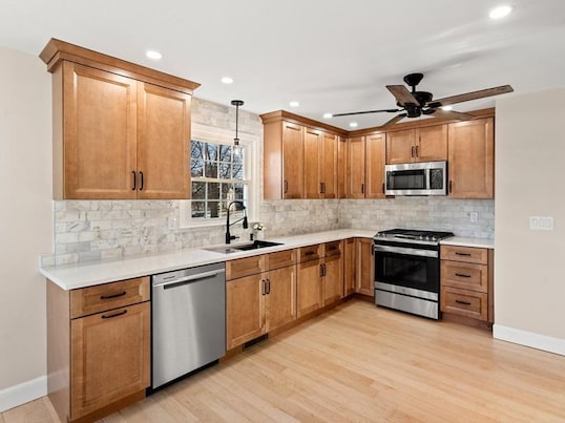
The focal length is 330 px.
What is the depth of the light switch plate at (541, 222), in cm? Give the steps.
Edges: (529, 223), (554, 223)
True size ~ 24.2 cm
Size in pixels = 554 - 529 = 25 px
Distance from the camera = focal length * true size / size in pixels = 330 * 24.2 / 25 = 319.4 cm
